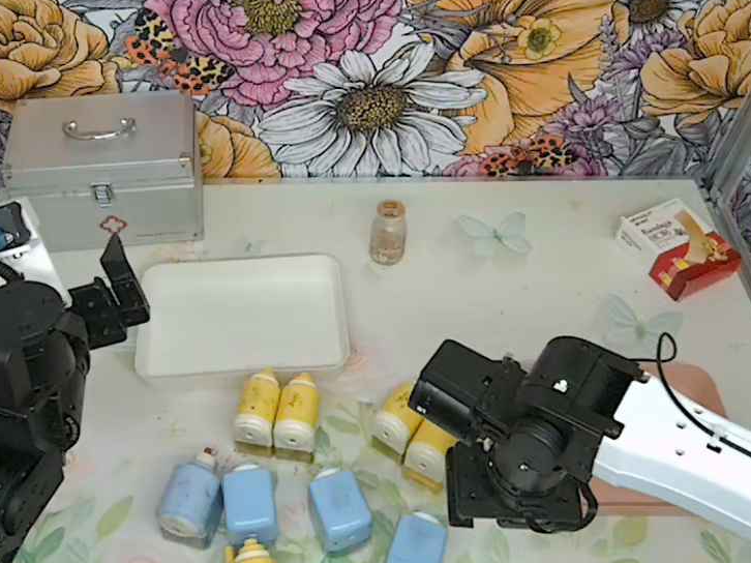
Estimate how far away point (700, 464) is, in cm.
47.1
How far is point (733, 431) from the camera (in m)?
0.482
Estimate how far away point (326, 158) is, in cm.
125.2
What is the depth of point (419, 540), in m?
0.809
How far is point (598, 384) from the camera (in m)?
0.515
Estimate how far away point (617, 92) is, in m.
1.152
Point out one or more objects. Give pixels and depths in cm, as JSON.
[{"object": "white plastic tray", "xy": [284, 315], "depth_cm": 111.5}, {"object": "small glass bottle", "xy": [388, 233], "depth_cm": 113.1}, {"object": "silver metal case", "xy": [94, 171], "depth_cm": 107.3}, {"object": "red white small box", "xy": [684, 259], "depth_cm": 109.1}]
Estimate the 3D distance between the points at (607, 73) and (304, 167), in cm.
47.5
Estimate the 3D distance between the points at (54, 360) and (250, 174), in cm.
78.3
